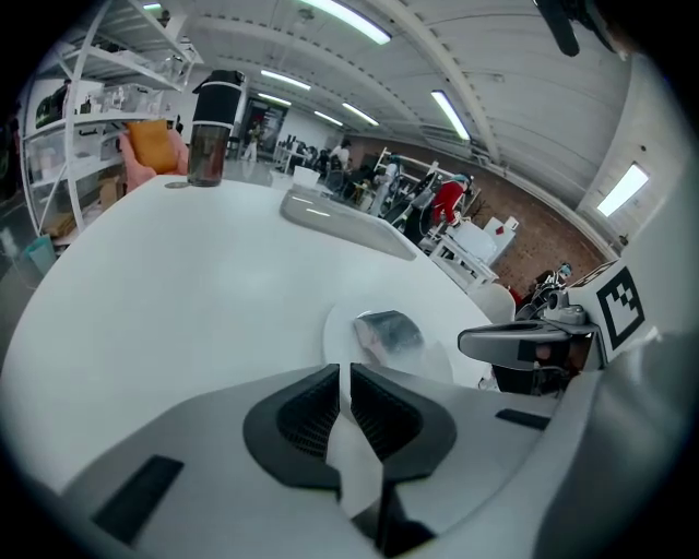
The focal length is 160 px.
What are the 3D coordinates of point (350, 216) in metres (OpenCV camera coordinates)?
(0.005, -0.199, 0.487)

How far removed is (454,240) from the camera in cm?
145.5

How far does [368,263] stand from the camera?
31.1 cm

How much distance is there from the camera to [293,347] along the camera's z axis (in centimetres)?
13.3

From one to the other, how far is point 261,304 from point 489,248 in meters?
1.79

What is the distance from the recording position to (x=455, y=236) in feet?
4.73

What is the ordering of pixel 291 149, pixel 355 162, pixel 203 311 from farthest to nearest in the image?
pixel 355 162 > pixel 291 149 > pixel 203 311

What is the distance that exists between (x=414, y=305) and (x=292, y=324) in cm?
20.6

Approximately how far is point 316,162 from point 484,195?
15.876ft

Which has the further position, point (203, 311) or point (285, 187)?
point (285, 187)

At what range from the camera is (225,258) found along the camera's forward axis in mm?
171

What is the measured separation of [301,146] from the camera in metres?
4.25

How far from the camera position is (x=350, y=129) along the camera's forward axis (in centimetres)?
430.5

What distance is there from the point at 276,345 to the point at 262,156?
6408mm

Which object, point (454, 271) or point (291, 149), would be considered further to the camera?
point (291, 149)

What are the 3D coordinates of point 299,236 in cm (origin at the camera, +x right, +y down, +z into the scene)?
(-8.5, -7.9, 27.9)

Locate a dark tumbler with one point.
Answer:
(208, 142)

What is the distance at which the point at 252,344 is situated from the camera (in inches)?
4.69
